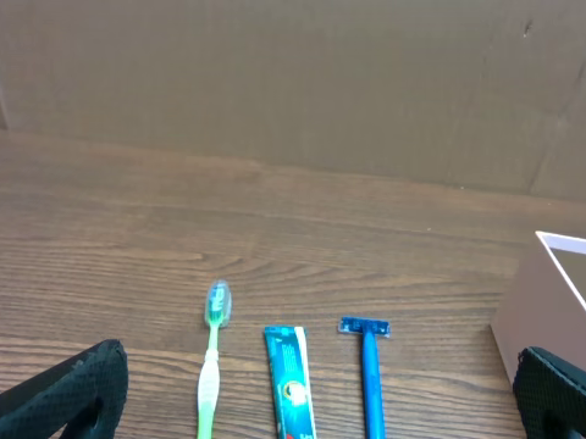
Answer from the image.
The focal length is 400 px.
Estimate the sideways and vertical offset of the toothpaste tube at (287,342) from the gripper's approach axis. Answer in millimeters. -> left by 28; down by 143
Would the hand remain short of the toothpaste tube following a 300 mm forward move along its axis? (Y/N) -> N
